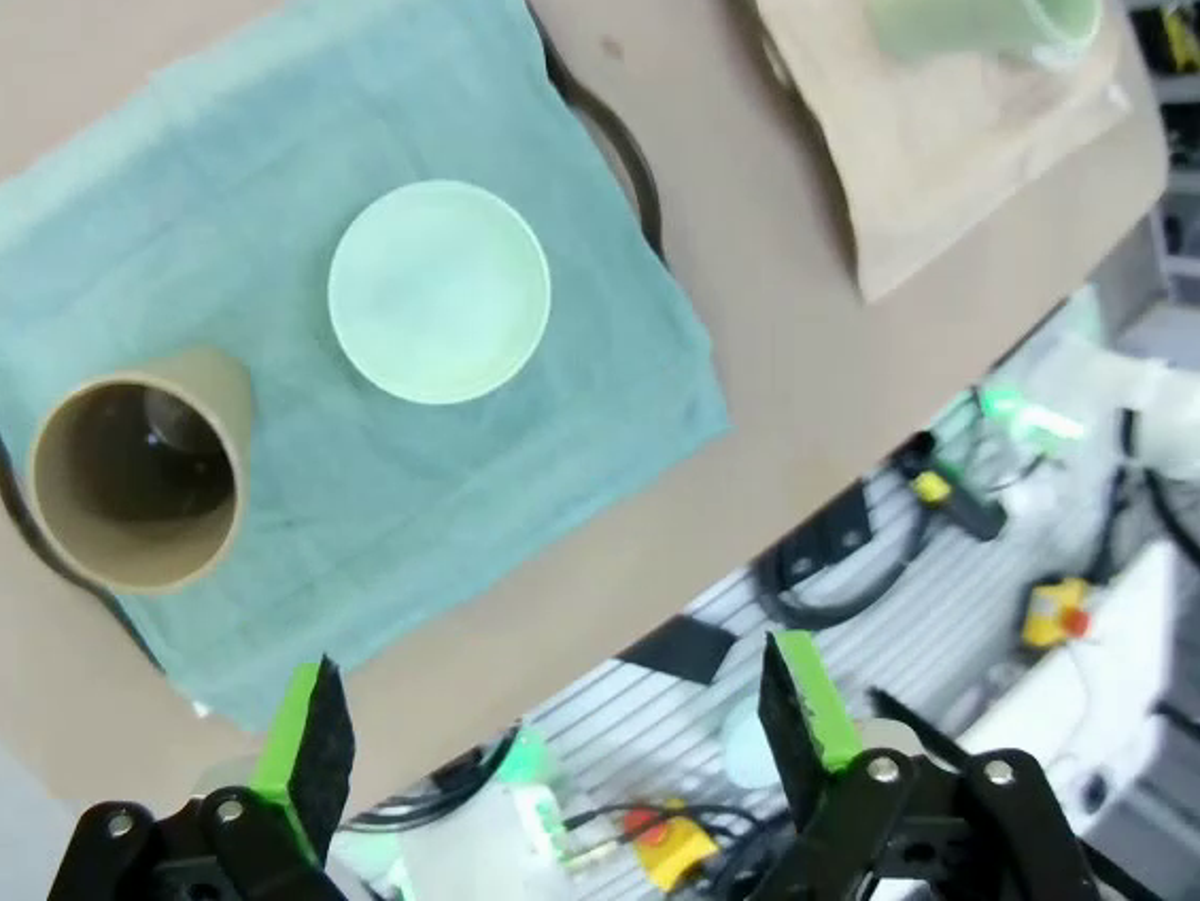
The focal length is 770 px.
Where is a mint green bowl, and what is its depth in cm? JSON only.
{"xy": [440, 275], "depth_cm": 39.3}
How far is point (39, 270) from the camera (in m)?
0.37
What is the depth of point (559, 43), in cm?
42.9
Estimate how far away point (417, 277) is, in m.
0.39
